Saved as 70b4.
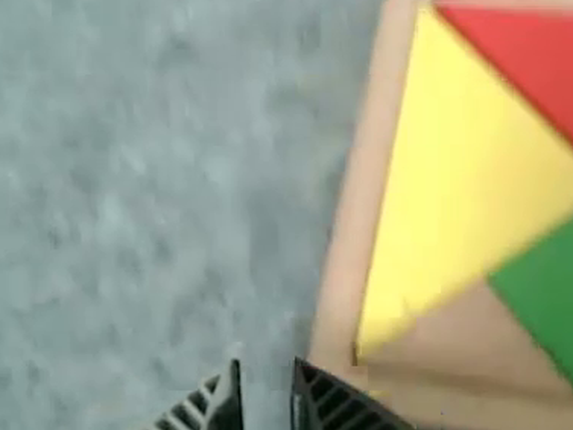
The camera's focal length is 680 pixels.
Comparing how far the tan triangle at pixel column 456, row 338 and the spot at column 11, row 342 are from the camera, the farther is the spot at column 11, row 342.
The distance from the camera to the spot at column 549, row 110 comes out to 5.9 inches.
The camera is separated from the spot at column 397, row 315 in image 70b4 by 5.6 inches.
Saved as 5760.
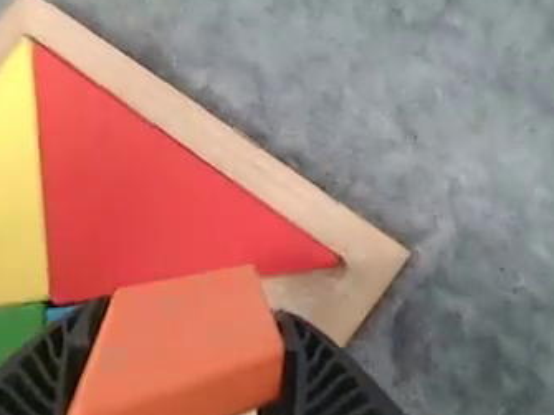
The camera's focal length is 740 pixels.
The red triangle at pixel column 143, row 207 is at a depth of 6.9 inches.
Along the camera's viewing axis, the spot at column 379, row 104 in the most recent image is 7.3 inches out.
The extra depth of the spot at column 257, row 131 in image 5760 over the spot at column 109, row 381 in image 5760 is 3.2 inches.
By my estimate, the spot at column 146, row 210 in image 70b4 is 6.7 inches from the camera.
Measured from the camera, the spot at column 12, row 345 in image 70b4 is 6.4 inches away.
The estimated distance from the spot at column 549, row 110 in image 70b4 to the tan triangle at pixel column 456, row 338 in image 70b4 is 2.1 inches.
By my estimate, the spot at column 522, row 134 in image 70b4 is 5.8 inches from the camera.
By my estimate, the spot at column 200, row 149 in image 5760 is 7.0 inches from the camera.
